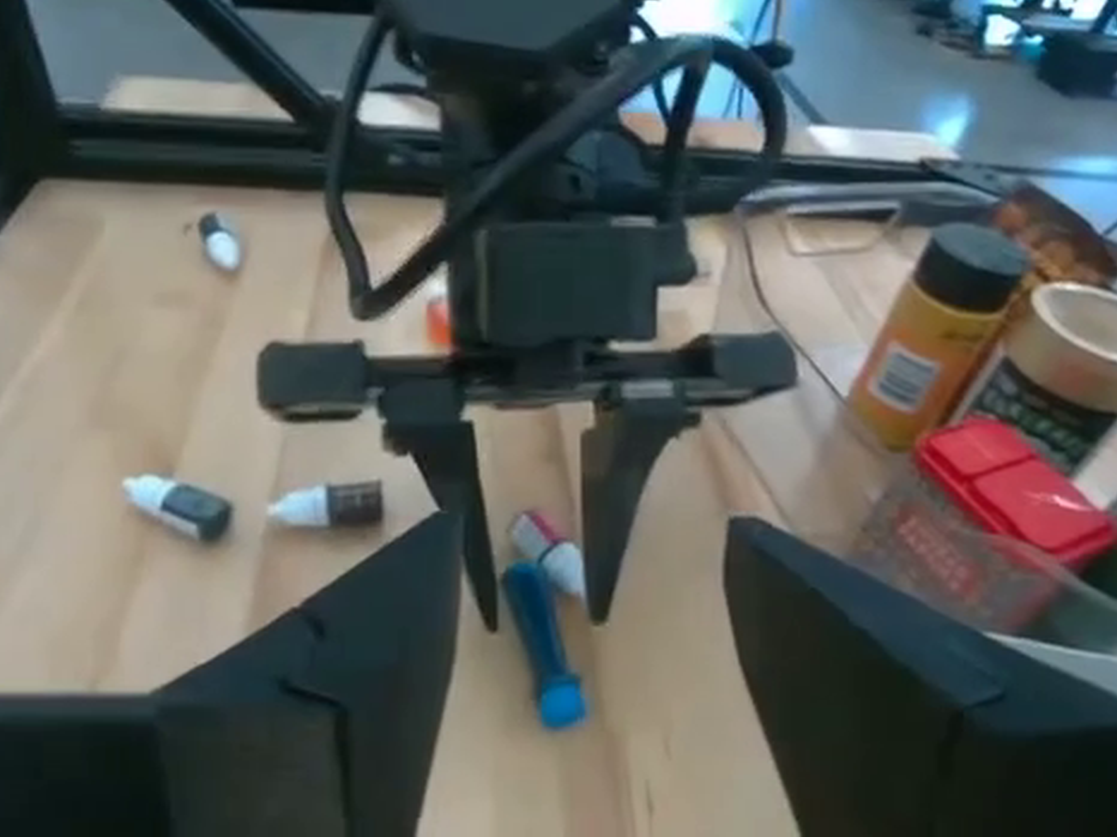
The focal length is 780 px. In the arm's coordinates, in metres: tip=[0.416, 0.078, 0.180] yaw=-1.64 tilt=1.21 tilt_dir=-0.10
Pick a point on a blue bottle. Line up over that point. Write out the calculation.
Blue bottle: pixel (547, 634)
Where the gripper would land: below the picture
Gap right in the picture ≈ 0.009 m
Gap up in the picture ≈ 0.099 m
Picture right, in the arm's axes = (cos(yaw), sin(yaw)) = (cos(-1.64), sin(-1.64)) = (-0.069, -0.998)
Picture up, in the arm's axes = (-sin(yaw), cos(yaw)) = (0.998, -0.069)
Move = gap right * picture right + gap up * picture up = 0.009 * (-0.069, -0.998) + 0.099 * (0.998, -0.069) = (0.098, -0.016) m
Goal = tip + move = (0.416, 0.078) + (0.098, -0.016) = (0.514, 0.062) m
Distance to move = sqrt(0.098^2 + (-0.016)^2) = 0.099 m
Lined up before moving (within 0.02 m)? 0.099 >= 0.02, so no
